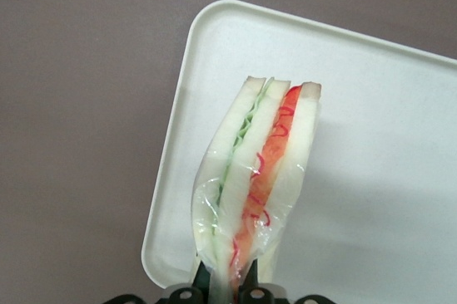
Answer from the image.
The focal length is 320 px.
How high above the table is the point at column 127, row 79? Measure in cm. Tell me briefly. It's 0cm up.
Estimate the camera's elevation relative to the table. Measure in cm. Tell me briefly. It's 29cm up.
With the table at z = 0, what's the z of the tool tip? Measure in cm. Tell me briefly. The drop is 14cm.
